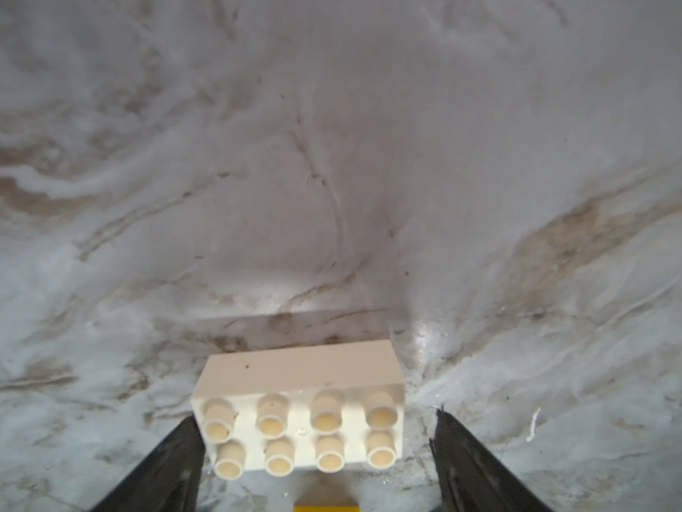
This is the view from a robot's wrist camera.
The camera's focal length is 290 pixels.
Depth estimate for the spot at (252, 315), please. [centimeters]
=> 9.4 cm.
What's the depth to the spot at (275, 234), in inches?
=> 3.4 in.
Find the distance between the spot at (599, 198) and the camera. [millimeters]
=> 90 mm.
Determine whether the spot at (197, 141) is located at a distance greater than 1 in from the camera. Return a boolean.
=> True
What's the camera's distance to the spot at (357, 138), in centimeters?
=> 7.8 cm.
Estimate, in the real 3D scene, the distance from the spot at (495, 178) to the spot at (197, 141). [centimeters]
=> 8.2 cm.
